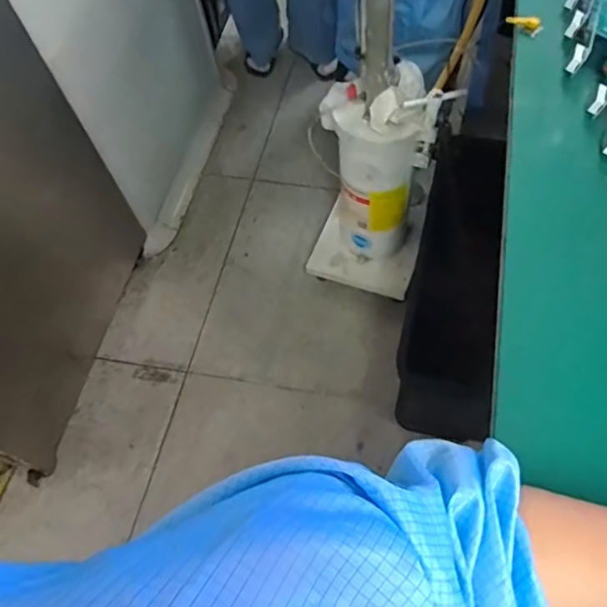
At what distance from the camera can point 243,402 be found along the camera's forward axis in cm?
126.0

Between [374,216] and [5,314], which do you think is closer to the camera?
[5,314]

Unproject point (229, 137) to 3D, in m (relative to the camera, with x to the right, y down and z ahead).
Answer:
(-0.213, -0.497, 1.673)

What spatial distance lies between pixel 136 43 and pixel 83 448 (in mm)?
972

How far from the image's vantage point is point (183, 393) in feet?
4.243

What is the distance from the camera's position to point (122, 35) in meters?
1.353

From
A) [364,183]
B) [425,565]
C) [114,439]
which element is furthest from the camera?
[114,439]

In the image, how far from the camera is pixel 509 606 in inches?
10.82

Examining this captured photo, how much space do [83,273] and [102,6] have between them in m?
0.623

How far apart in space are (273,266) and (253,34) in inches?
35.72

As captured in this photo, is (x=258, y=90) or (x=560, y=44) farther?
(x=258, y=90)

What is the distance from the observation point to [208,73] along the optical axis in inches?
65.48

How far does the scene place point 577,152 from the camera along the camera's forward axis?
0.540m

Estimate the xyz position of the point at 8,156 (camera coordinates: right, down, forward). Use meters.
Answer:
(-0.459, -0.231, 0.910)

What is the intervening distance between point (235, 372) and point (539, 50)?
0.923m

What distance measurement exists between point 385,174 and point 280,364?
19.81 inches

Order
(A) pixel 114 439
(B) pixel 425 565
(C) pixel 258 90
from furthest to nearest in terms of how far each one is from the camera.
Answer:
(C) pixel 258 90 > (A) pixel 114 439 > (B) pixel 425 565

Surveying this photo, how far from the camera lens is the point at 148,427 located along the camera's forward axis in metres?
1.260

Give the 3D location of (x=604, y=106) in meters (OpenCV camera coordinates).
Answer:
(0.319, -0.207, 0.552)

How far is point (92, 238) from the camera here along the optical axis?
3.832ft

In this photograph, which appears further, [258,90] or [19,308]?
[258,90]

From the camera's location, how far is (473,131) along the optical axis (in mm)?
1305

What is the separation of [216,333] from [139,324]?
193mm
